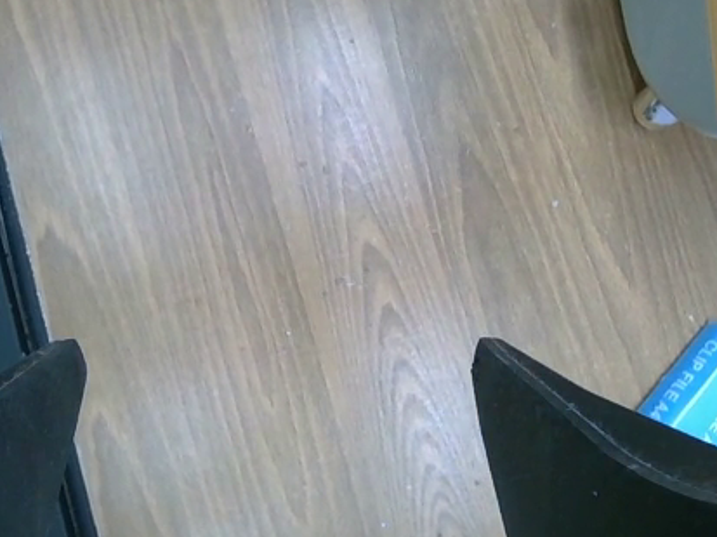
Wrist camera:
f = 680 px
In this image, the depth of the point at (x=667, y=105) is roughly 13.2 inches.
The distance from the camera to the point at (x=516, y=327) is 15.2 inches.
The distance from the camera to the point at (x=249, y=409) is 14.7 inches.
